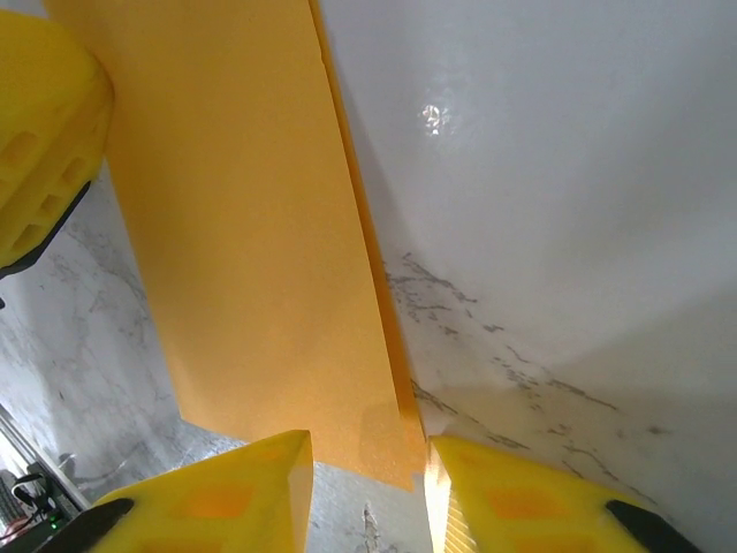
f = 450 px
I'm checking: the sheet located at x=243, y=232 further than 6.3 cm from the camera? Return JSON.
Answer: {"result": true}
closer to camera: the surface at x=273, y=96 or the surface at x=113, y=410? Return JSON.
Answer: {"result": "surface at x=273, y=96"}
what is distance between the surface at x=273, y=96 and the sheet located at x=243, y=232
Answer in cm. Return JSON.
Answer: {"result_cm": 3.3}
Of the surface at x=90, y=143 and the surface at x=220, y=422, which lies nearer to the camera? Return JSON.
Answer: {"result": "surface at x=90, y=143"}
